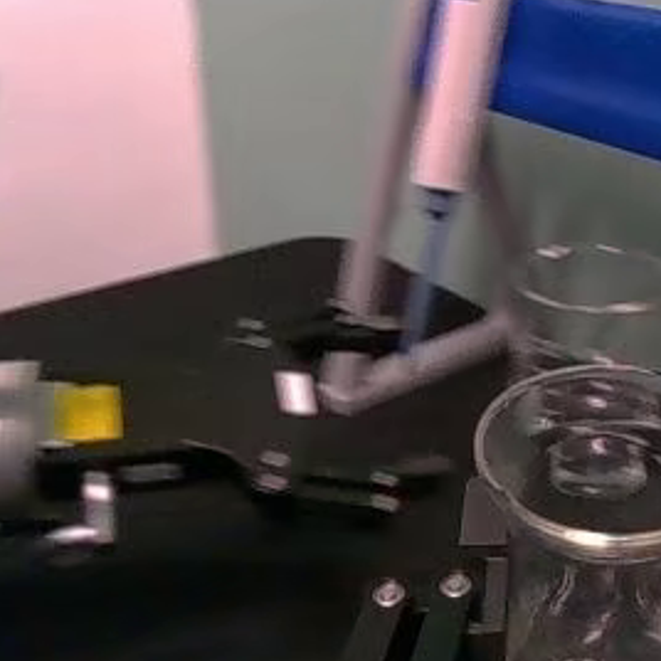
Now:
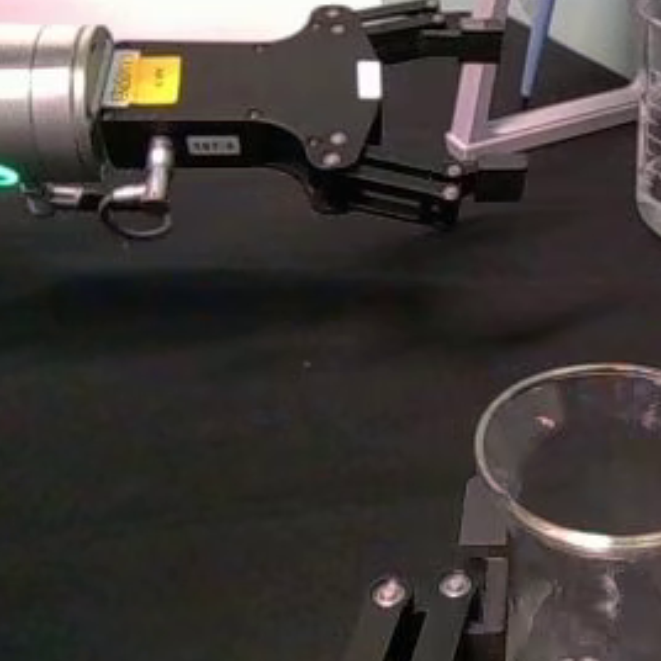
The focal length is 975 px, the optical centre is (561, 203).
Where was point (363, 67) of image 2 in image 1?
[289, 380]
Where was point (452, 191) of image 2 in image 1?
[391, 501]
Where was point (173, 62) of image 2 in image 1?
[111, 393]
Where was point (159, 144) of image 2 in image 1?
[98, 479]
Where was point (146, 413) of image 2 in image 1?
out of view
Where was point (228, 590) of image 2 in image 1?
out of view
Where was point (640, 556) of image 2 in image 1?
moved
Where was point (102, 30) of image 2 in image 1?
[36, 368]
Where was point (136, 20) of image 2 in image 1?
out of view
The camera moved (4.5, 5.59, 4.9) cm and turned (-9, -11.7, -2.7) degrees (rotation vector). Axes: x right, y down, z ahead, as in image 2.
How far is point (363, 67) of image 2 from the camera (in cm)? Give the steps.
In image 1: (289, 380)
Lens distortion: small
Without the rotation = (289, 380) rotated by (9, 11.7, 2.7) degrees = (493, 213)
Shift in y = 213 − 67 = 146 px
Pixels from centre = 213 − 203 = 10 px
Depth = (focal length × move down − pixels from centre × move ahead) ÷ shift = (975 × 5.59 − 10 × 4.9) ÷ 146 = (5450.25 − 49) ÷ 146 = 5401.25 ÷ 146 = 37.0 cm
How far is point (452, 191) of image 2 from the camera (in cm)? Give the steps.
In image 1: (391, 501)
Lens distortion: small
Without the rotation = (391, 501) rotated by (9, 11.7, 2.7) degrees = (585, 333)
Shift in y = 333 − 191 = 142 px
Pixels from centre = 333 − 203 = 130 px
Depth = (focal length × move down − pixels from centre × move ahead) ÷ shift = (975 × 5.59 − 130 × 4.9) ÷ 142 = (5450.25 − 637) ÷ 142 = 4813.25 ÷ 142 = 33.9 cm
